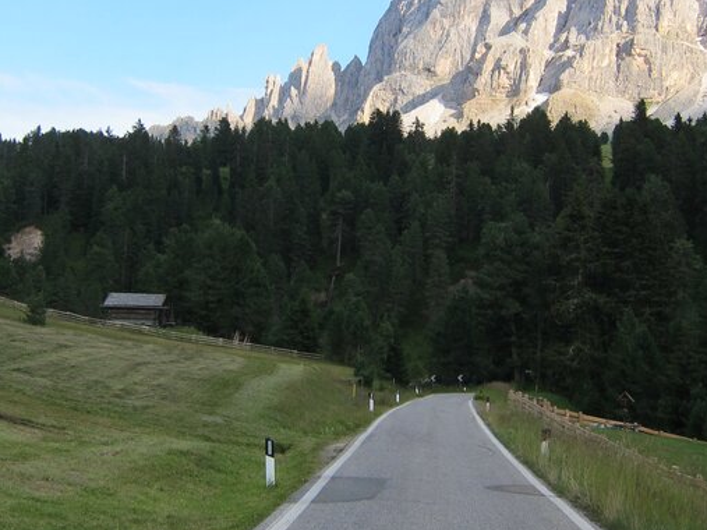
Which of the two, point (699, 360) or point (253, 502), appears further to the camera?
point (699, 360)

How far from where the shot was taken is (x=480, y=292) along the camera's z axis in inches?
3149

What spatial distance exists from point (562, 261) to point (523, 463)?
157 feet

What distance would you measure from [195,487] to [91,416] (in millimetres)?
10646

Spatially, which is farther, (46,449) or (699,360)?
(699,360)

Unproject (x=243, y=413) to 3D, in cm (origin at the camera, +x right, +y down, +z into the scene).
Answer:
(-408, 546, 3122)

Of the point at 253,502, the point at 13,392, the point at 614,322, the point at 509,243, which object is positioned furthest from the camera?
the point at 509,243

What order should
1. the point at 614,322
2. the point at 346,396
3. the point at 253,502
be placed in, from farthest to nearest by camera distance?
the point at 614,322, the point at 346,396, the point at 253,502

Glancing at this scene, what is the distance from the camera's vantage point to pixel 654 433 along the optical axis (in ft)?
135

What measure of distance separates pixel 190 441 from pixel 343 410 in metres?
19.2

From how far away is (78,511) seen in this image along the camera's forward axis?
37.4 ft

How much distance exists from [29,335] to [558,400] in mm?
37303

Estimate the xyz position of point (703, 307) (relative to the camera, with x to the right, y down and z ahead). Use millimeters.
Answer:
(25985, 3100, 61475)

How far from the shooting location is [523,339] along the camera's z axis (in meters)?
75.9

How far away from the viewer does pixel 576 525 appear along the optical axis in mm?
11432

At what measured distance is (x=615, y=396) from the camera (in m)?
54.7

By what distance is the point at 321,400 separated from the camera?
1644 inches

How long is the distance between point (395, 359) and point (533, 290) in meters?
14.6

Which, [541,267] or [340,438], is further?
[541,267]

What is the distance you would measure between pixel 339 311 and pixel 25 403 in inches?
2194

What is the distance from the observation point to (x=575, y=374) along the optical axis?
62.3 m

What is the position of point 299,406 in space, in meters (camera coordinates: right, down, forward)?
(-2.36, 6.11, 36.60)

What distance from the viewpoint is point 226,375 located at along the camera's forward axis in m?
43.3
